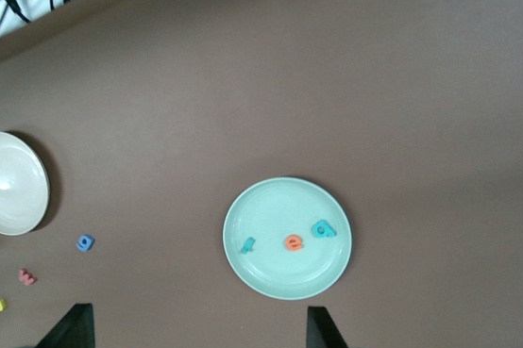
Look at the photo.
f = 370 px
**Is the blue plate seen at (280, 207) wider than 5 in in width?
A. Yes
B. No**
A

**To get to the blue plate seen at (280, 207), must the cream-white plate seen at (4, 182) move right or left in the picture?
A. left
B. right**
B

